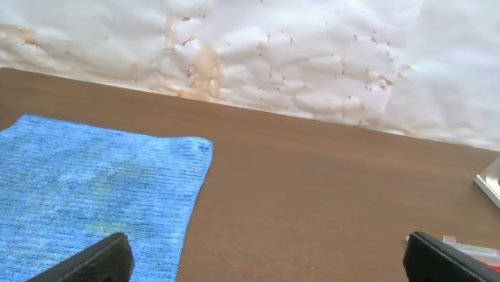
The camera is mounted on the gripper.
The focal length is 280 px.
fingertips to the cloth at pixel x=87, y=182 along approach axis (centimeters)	19.7
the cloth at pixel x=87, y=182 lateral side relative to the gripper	left
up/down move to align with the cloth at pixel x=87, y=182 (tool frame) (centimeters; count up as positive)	-11.6
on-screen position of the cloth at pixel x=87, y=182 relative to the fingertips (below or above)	above
